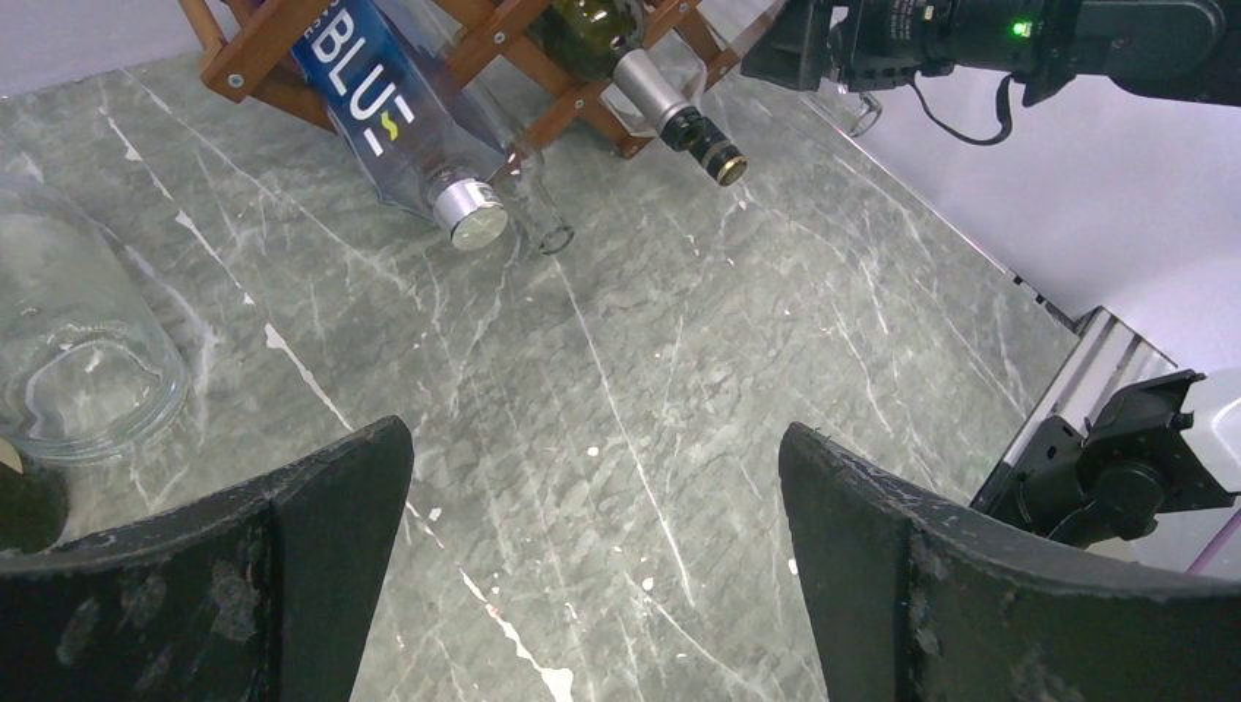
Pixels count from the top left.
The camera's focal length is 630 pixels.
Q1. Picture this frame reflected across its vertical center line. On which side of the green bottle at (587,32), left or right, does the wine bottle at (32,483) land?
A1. right

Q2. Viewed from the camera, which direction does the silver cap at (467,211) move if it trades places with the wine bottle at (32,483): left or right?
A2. left

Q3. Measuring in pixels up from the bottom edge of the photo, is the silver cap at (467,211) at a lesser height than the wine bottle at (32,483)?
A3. no

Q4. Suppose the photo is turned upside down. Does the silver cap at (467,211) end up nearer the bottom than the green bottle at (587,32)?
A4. no

